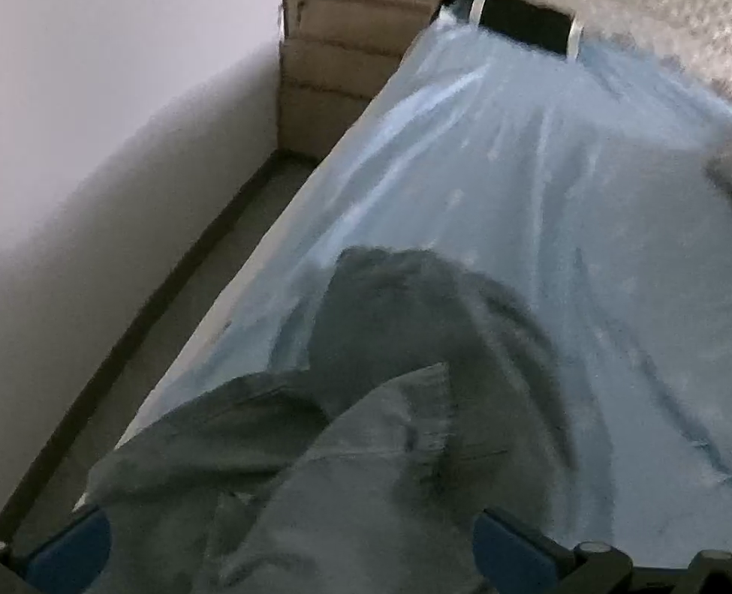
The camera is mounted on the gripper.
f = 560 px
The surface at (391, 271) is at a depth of 0.5 metres.
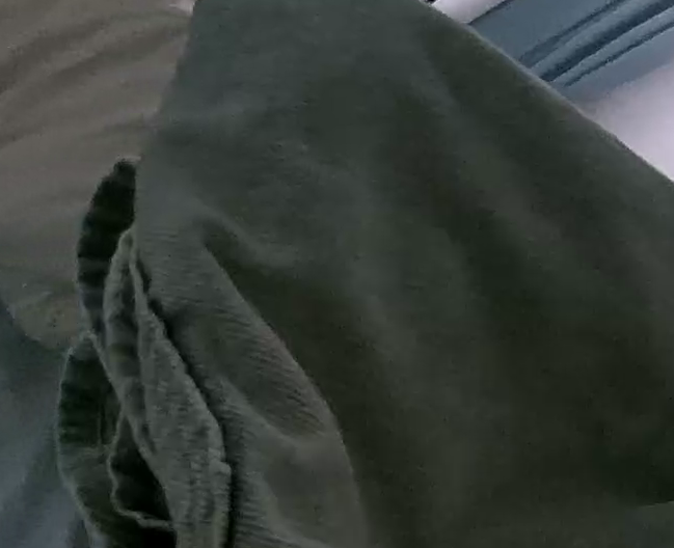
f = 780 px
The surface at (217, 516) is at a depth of 0.1 metres.
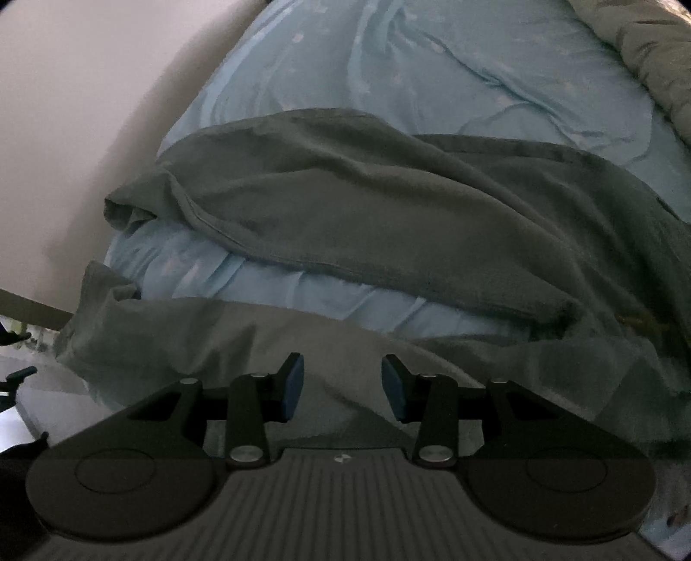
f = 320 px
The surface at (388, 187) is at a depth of 0.3 metres.
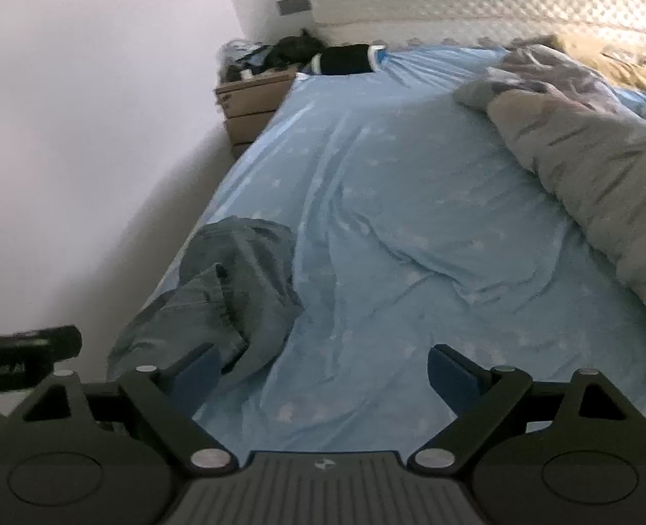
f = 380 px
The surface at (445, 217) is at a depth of 0.7 metres.
